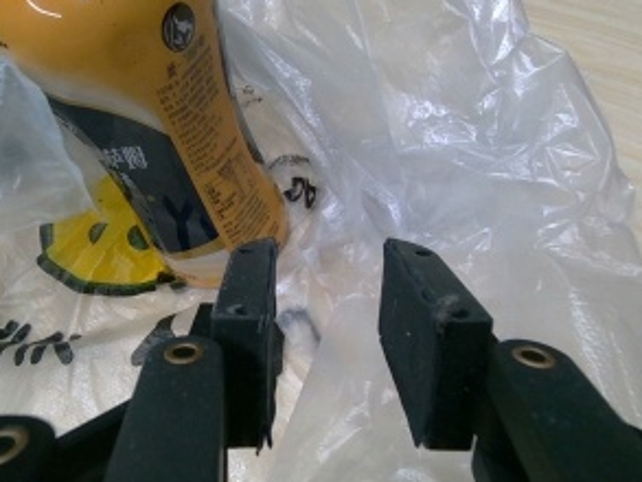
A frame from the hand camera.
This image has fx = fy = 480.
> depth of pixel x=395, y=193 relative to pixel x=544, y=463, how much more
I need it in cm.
My estimate is 13.1 cm.
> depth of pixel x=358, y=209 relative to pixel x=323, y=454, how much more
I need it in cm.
My estimate is 3.6 cm.
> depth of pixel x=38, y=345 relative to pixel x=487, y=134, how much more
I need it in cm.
My estimate is 2.8 cm.
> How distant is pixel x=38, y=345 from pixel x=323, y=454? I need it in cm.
It comes to 12.7 cm.
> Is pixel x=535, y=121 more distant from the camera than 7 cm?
Yes.
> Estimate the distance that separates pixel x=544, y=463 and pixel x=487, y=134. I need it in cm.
Around 12.8 cm.
